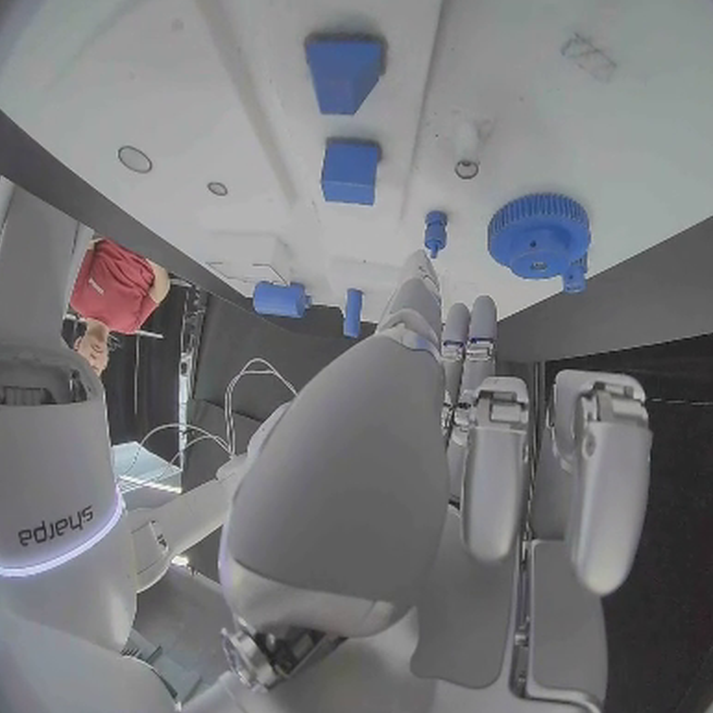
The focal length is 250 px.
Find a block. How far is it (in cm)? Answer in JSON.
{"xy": [351, 169], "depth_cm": 8.9}
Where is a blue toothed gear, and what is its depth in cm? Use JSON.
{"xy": [536, 235], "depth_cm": 11.4}
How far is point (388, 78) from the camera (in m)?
0.063
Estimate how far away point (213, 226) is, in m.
0.163
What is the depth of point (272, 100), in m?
0.077
